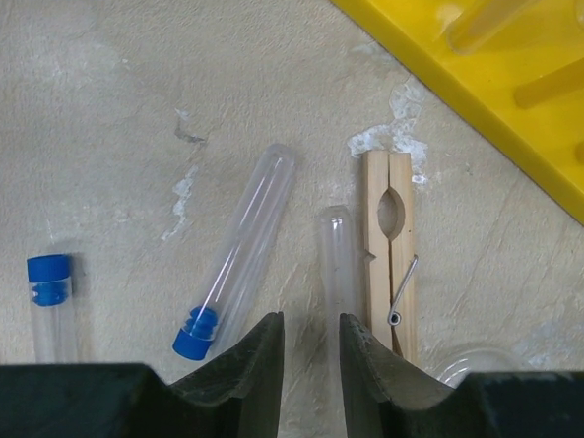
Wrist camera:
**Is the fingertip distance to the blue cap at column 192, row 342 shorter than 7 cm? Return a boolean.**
true

